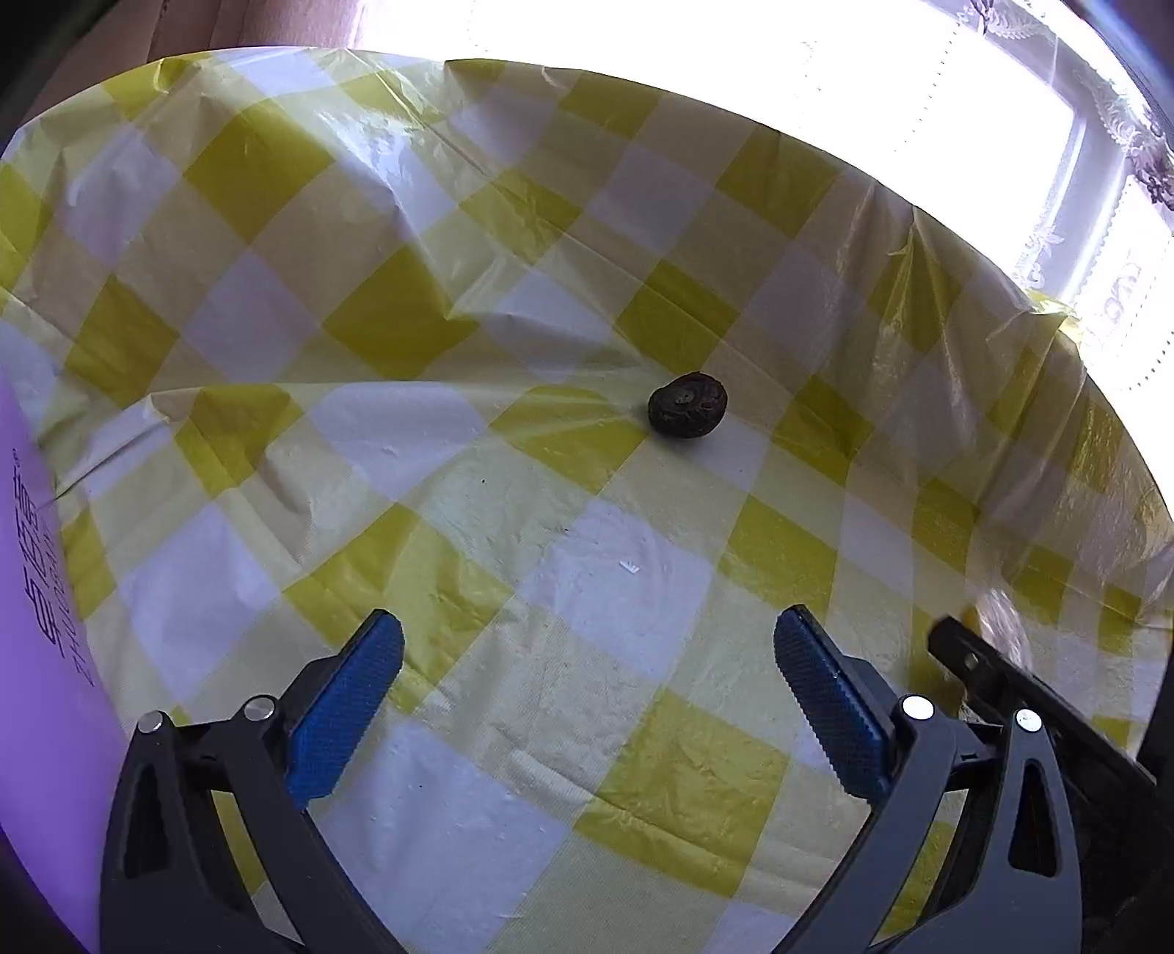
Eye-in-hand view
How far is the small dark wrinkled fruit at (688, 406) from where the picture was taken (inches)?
8.5 inches from the camera.

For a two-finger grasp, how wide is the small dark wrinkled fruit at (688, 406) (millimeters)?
About 43 millimeters across.

